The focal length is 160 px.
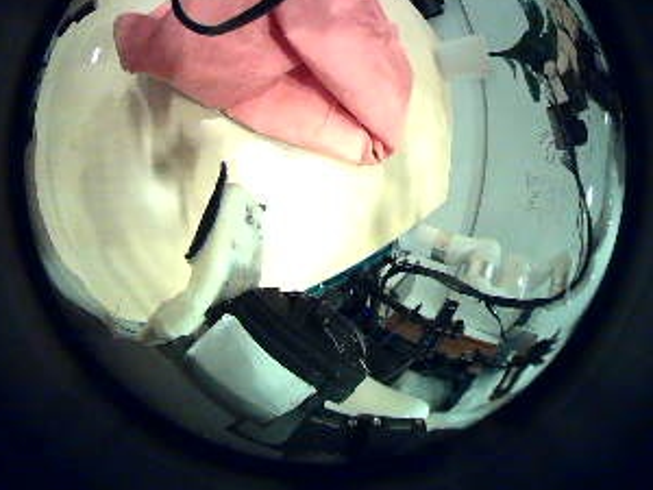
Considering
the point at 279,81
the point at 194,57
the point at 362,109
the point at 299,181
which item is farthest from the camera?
the point at 299,181

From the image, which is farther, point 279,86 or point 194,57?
point 279,86

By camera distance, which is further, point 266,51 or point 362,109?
point 362,109

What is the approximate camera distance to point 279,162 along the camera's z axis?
0.164 meters

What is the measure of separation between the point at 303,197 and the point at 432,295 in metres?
1.745

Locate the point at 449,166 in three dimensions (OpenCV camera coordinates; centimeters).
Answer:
(56.9, -28.8, 58.5)

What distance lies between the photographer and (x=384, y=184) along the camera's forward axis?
0.300 m

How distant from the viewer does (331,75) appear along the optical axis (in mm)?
89

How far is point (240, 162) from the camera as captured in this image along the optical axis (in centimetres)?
14.0

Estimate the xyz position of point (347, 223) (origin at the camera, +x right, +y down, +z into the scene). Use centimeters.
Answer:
(3.5, -3.5, 28.2)

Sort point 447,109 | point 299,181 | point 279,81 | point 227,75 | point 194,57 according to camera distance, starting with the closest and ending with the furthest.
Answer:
point 194,57 → point 227,75 → point 279,81 → point 299,181 → point 447,109

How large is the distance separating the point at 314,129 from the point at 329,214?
0.431 feet

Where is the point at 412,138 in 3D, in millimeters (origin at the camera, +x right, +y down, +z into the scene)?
(214, -230, 306)

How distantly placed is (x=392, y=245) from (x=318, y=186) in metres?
0.396

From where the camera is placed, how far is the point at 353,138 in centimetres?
16.8

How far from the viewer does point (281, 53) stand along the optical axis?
0.063 metres

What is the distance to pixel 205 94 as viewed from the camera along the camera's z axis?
61 mm

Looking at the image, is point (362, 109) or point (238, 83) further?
point (362, 109)

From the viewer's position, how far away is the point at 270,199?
18.2cm

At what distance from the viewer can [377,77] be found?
11.9cm

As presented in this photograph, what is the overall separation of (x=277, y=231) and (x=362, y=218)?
0.526 ft

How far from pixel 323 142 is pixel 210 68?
13.1cm

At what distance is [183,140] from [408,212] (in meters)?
0.481
